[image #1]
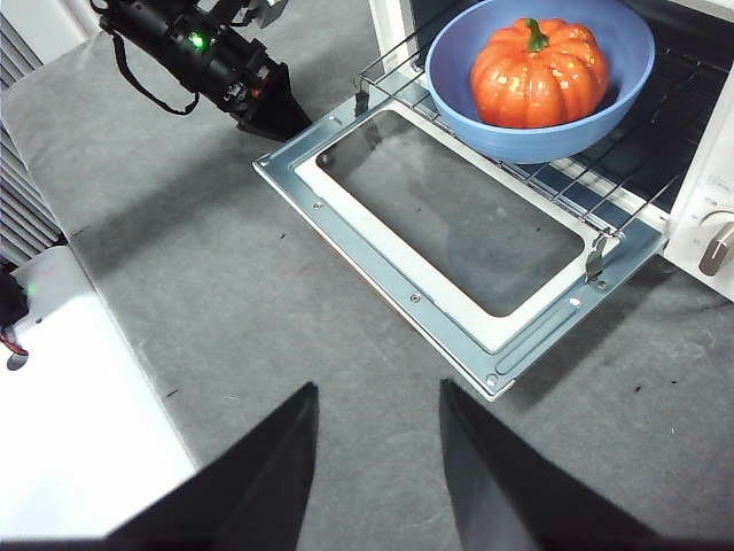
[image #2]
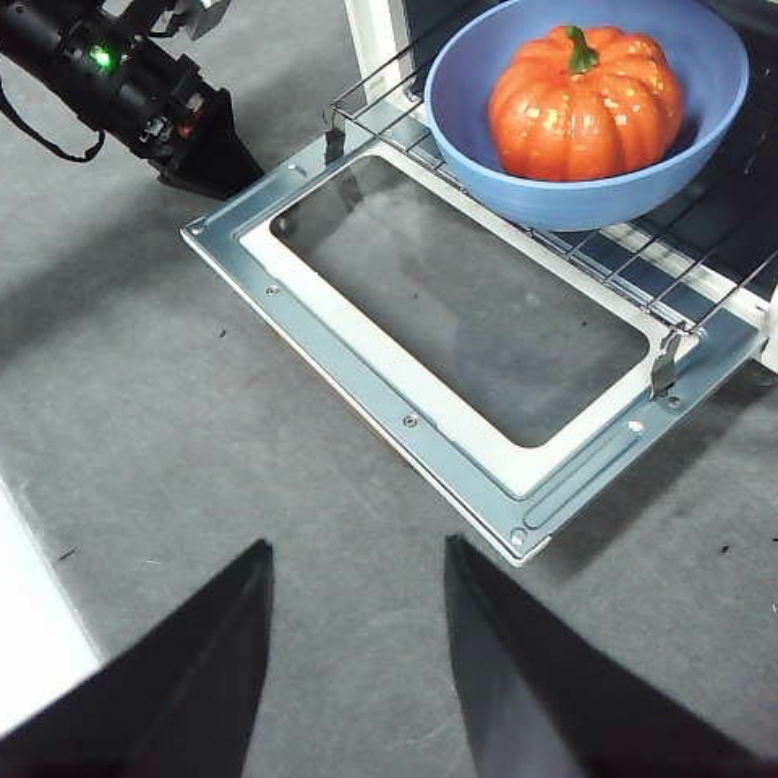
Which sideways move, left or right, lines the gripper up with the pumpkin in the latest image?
right

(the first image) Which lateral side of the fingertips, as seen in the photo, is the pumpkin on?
right

